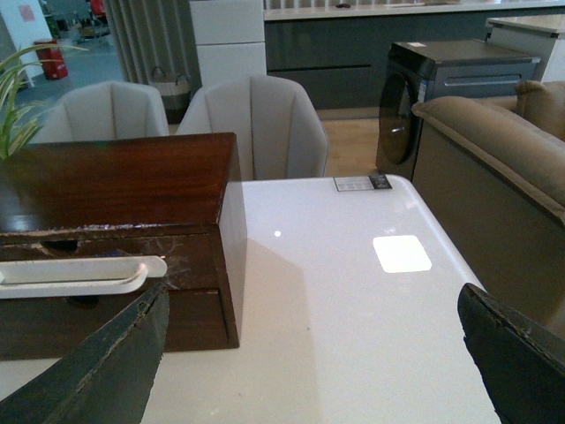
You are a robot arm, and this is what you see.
I want to know how far point (316, 136) is from the camera. Report lengths in mm.

about 1080 mm

point (199, 170) further than 1000 mm from cam
Reply YES or NO.

NO

Is point (429, 223) nearer than 980 mm to the camera or not? Reply YES or NO.

YES

Which lies at a shorter distance from the camera: point (229, 321) or point (544, 398)?

point (544, 398)

Distance from point (199, 170) to point (429, 223) in mm?

about 517 mm

